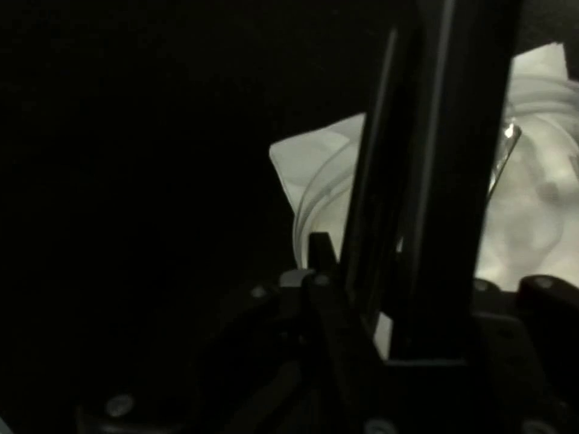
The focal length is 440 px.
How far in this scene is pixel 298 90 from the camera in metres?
0.270

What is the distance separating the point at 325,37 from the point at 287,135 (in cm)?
6.2

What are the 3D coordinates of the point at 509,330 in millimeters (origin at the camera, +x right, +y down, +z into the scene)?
(48, 25, 100)

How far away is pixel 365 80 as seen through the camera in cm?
26.0

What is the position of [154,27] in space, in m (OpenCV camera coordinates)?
(-0.084, -0.118, 0.271)

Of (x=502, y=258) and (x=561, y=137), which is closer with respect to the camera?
(x=561, y=137)

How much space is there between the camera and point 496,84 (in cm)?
9.0

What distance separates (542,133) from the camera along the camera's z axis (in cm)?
25.0

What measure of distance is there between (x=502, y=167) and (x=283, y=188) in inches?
5.22

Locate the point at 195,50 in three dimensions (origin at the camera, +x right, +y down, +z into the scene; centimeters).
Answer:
(-5.9, -10.3, 27.2)

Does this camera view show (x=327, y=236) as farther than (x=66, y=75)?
No

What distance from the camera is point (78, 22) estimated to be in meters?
0.280

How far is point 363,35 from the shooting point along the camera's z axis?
0.819ft

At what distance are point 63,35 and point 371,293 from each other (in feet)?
0.876

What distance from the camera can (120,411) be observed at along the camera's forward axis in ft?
0.259

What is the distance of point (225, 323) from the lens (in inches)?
4.24

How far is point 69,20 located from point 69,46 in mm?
16

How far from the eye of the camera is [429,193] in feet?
0.322

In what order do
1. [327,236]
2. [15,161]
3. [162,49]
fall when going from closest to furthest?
[327,236] → [162,49] → [15,161]

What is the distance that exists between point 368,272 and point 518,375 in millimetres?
70

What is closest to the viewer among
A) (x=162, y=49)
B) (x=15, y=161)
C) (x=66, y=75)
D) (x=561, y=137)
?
(x=561, y=137)

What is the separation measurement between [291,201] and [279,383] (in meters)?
0.187

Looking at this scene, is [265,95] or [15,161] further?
[15,161]
